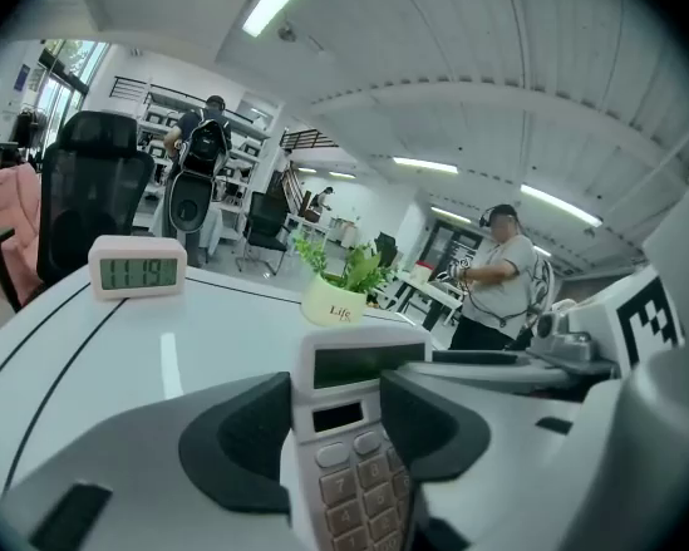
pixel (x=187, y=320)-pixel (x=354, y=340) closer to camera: Pixel (x=354, y=340)
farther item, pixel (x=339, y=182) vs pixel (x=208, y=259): Pixel (x=339, y=182)
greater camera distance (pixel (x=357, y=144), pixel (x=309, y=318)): Pixel (x=357, y=144)
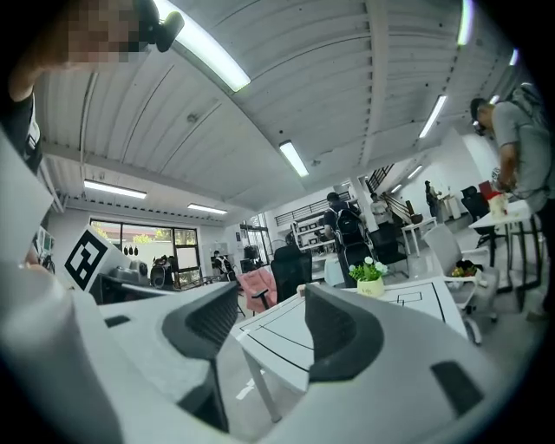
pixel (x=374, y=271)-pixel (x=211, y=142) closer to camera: Pixel (x=374, y=271)
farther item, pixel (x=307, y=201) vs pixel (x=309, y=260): Pixel (x=307, y=201)
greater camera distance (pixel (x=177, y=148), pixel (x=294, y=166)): Pixel (x=294, y=166)
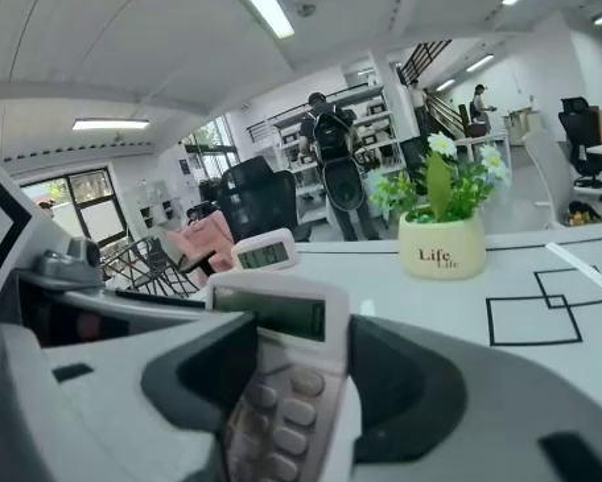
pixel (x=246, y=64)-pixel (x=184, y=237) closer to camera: Pixel (x=184, y=237)
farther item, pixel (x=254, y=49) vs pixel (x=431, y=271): Pixel (x=254, y=49)
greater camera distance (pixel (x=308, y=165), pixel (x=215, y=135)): Pixel (x=215, y=135)
